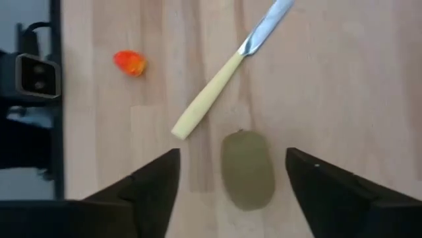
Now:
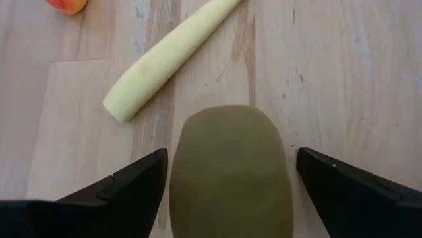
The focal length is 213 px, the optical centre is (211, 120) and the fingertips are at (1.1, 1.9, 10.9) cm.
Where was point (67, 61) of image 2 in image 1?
[140, 105]
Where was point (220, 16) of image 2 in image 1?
[230, 74]
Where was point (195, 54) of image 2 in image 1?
[219, 96]
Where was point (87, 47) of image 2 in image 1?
[150, 94]
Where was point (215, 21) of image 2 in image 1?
[227, 77]
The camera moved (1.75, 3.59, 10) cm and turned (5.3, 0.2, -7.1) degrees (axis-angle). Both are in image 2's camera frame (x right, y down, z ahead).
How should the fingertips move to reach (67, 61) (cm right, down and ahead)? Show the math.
Same point in image 1: (140, 105)
Lens distortion: small
Corrected for the turn = (140, 105) rotated by (-5.3, -0.2, 7.1) degrees = (141, 116)
Shift in x = 141 − 67 = 74 px
Pixels from centre = 141 − 211 = -70 px
Depth = (focal length × move right − pixels from centre × move ahead) / shift = (213 × 1.75 − (-70) × 10) / 74 = (372.75 − (-700)) / 74 = 1072.75 / 74 = 14.5 cm
Right of the camera ≈ -10.0 cm
Down from the camera ≈ -4.0 cm
Offset = (right, down, depth) − fingertips = (-10.0, -4.0, 14.5) − (1.1, 1.9, 10.9) = (-11.1, -5.9, 3.6) cm
Between the fingers? no
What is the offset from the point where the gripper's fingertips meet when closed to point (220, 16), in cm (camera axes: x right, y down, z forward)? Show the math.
Same point in image 1: (230, 74)
Lens distortion: small
Corrected for the turn = (230, 74) rotated by (-5.3, -0.2, 7.1) degrees = (233, 97)
Shift in y = 97 − 16 = 81 px
Pixels from centre = 97 − 120 = -23 px
Depth = (focal length × move down − pixels from centre × move ahead) / shift = (213 × 3.59 − (-23) × 10) / 81 = (764.67 − (-230)) / 81 = 994.67 / 81 = 12.3 cm
Right of the camera = (x − centre x) × depth / focal length = (220 − 211) × 12.3 / 213 = 0.5 cm
Down from the camera = (y − centre y) × depth / focal length = (16 − 120) × 12.3 / 213 = -6.0 cm
Offset = (right, down, depth) − fingertips = (0.5, -6.0, 12.3) − (1.1, 1.9, 10.9) = (-0.6, -7.9, 1.4) cm
Between the fingers? no
